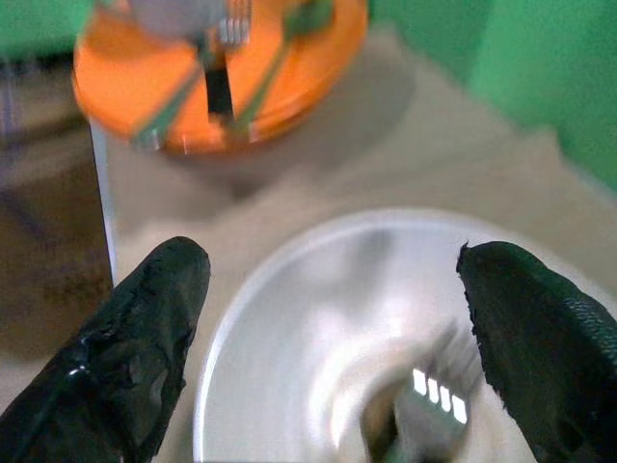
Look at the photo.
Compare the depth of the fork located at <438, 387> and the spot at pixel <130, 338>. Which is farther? the fork located at <438, 387>
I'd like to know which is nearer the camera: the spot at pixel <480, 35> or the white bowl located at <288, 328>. the white bowl located at <288, 328>
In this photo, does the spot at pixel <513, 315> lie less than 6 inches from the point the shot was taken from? yes
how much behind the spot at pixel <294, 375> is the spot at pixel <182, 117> 2.6 inches
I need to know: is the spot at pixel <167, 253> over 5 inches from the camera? no
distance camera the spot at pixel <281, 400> 6.3 inches
